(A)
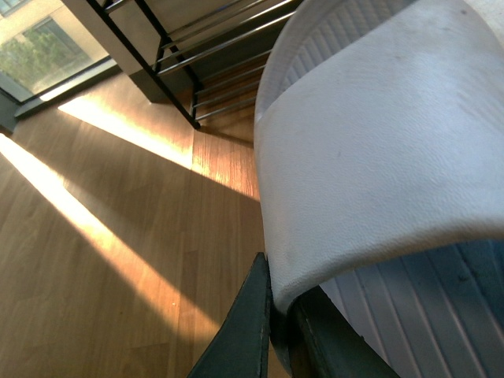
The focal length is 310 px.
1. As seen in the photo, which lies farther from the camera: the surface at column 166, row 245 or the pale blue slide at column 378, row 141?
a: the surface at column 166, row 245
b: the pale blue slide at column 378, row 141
a
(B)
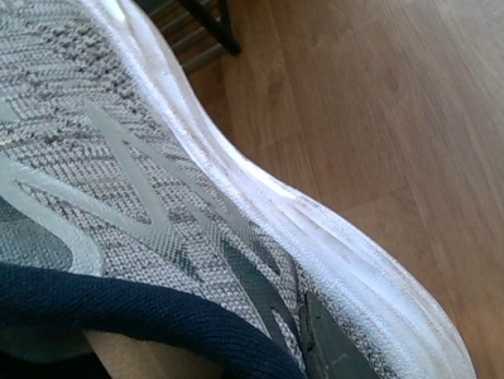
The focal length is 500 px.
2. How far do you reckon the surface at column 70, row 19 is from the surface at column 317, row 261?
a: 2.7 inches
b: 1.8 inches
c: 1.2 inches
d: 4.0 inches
d
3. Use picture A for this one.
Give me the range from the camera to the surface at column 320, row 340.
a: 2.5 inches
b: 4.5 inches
a
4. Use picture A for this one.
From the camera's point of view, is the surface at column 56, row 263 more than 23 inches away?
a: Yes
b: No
a
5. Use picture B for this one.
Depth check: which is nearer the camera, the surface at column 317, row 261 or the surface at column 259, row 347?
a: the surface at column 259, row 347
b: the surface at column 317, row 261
a
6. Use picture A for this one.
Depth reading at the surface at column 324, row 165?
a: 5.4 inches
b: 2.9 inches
b
